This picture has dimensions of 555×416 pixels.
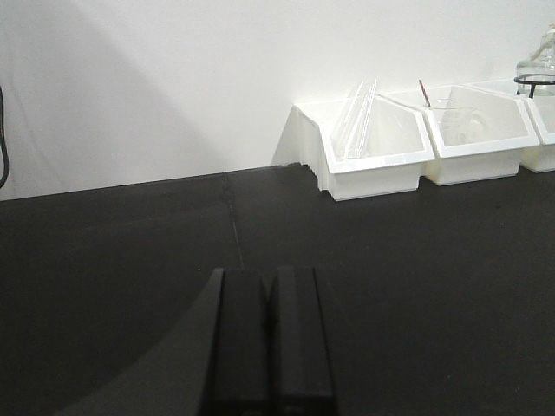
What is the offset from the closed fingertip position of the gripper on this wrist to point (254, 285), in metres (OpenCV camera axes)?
(-0.003, -0.006, -0.014)

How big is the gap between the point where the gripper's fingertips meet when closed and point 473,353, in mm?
295

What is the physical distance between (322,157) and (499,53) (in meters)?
0.446

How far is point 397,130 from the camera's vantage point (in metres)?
0.685

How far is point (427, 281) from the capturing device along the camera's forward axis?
0.438 m

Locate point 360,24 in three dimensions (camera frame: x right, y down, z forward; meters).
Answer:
(0.163, -0.288, 0.758)

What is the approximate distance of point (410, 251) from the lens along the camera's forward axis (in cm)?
49.2

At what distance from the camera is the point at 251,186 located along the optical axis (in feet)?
2.394

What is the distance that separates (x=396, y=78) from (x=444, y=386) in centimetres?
61.0

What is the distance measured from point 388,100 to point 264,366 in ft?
2.369

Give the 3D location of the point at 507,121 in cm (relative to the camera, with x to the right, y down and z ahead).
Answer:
(37.1, -10.3, 66.6)

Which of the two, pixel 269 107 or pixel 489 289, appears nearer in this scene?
pixel 489 289

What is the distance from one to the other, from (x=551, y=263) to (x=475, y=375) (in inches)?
7.70

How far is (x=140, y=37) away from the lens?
2.334 feet

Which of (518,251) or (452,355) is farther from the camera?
(518,251)

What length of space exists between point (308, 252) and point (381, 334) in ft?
0.508

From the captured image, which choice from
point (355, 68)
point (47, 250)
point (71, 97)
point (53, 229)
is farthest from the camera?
point (355, 68)

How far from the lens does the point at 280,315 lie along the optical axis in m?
0.094

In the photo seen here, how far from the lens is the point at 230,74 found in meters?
0.754

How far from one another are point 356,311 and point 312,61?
502 mm

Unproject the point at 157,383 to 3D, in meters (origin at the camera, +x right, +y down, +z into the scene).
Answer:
(-0.018, 0.033, 0.072)

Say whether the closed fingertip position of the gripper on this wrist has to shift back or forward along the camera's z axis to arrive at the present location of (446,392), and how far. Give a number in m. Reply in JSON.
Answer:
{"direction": "forward", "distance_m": 0.191}

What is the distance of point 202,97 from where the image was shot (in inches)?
29.94

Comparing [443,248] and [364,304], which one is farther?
[443,248]

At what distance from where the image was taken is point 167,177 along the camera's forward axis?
80.4cm

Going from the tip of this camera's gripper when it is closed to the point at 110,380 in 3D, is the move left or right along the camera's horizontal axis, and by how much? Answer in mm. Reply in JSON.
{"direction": "left", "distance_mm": 127}

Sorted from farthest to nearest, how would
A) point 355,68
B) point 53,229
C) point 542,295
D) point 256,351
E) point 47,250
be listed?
point 355,68 > point 53,229 > point 47,250 > point 542,295 > point 256,351
